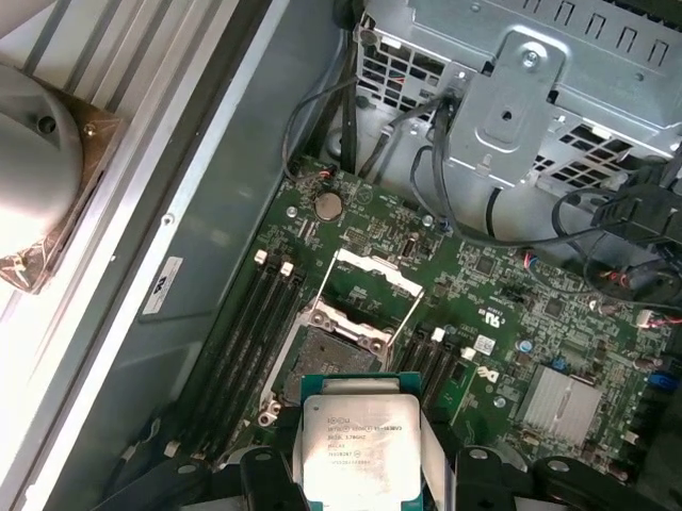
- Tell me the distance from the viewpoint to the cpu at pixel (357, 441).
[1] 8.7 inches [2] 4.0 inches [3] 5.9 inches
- [3] 5.9 inches
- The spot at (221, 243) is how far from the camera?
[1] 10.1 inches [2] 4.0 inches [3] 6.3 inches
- [1] 10.1 inches
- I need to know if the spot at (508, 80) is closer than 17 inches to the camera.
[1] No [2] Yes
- [2] Yes
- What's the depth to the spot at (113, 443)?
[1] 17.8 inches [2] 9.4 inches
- [2] 9.4 inches
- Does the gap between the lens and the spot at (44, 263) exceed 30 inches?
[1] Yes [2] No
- [2] No
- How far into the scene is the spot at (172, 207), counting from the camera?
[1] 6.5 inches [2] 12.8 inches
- [1] 6.5 inches
